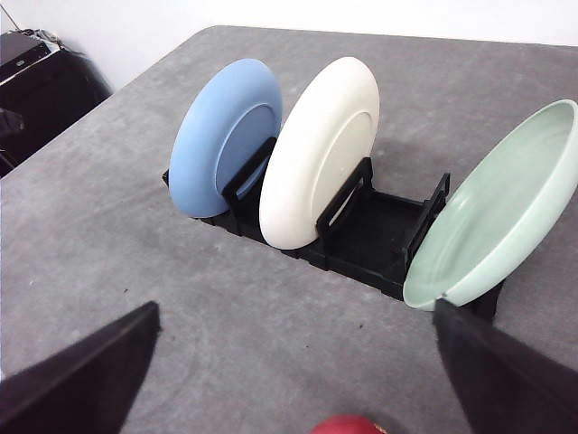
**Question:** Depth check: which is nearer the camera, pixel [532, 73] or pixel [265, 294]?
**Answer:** pixel [265, 294]

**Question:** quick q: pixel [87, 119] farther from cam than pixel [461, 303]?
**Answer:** yep

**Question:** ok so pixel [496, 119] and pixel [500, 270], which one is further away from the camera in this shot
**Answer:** pixel [496, 119]

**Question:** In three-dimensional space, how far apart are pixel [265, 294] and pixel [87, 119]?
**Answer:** 25.2 inches

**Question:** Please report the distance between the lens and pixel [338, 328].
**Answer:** 15.6 inches

